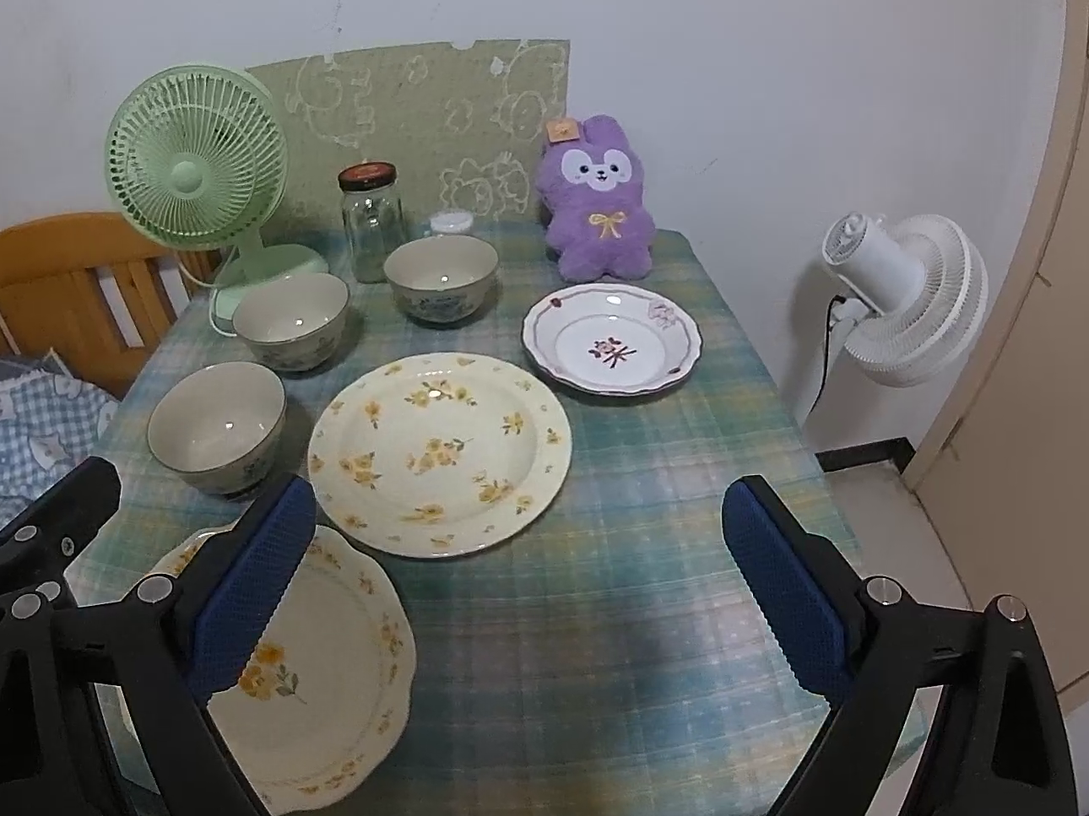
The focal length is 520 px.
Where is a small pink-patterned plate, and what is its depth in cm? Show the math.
Pixel: (604, 339)
Edges: (521, 334), (701, 344)
Apparent size = sqrt((701 - 521)^2 + (344 - 334)^2) = 180 px
True size ≈ 17.5 cm
Distance = focal length * true size / apparent size = 520 * 17.5 / 180 = 50.6 cm
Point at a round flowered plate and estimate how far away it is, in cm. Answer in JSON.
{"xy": [439, 454], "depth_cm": 41.3}
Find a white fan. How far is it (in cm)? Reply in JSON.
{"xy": [912, 275], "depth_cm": 59.8}
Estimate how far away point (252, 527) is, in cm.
8.3
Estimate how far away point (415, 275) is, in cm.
57.6
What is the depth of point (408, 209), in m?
0.731
